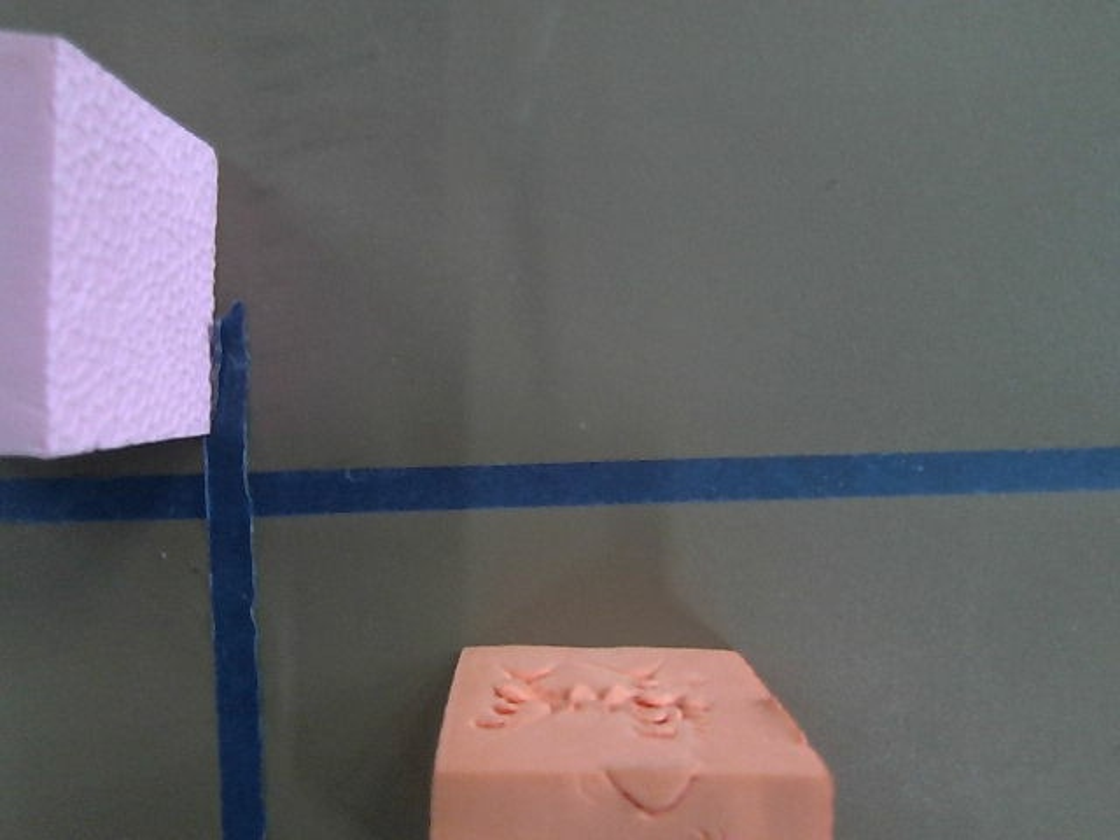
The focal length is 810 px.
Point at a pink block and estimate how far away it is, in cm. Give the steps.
Location: (107, 184)
Edge pixels: (108, 74), (108, 447)
Apparent size = 447 - 74 = 373 px
Actual size ~ 5.8 cm
Depth = focal length * actual size / apparent size = 810 * 5.8 / 373 = 12.6 cm
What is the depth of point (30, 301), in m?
0.114
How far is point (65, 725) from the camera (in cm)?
17.7
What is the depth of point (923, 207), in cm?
18.0
